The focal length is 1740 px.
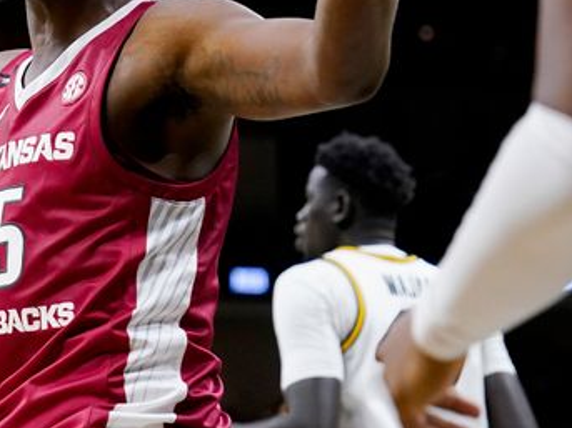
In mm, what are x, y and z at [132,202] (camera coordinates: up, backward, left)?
(20, -3008, 266)

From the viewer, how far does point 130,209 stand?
301 centimetres

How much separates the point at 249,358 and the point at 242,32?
1921 centimetres

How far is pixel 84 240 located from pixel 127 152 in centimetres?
17

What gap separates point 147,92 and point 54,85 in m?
0.24

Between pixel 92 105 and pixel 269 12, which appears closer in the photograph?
pixel 92 105

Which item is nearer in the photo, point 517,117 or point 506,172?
point 506,172

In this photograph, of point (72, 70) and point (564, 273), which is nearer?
point (564, 273)

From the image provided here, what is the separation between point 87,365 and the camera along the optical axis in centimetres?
299

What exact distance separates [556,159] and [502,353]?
311 centimetres

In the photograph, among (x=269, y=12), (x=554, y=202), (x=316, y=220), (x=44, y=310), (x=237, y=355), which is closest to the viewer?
(x=554, y=202)

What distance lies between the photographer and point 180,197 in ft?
9.98

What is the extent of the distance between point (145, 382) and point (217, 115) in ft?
1.56

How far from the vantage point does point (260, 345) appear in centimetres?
2204

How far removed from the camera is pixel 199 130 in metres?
3.05

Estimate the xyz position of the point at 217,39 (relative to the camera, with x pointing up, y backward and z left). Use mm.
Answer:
(293, -2897, 114)

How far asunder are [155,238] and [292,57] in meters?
0.53

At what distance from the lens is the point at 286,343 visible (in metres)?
4.38

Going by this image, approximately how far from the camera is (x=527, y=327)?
2367 centimetres

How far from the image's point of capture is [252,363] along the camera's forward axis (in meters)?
22.0

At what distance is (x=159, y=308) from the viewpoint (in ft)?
9.92

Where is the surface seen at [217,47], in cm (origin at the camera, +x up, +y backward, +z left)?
(28, -289, 11)

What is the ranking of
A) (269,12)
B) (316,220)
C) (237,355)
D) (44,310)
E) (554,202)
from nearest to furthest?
1. (554,202)
2. (44,310)
3. (316,220)
4. (269,12)
5. (237,355)
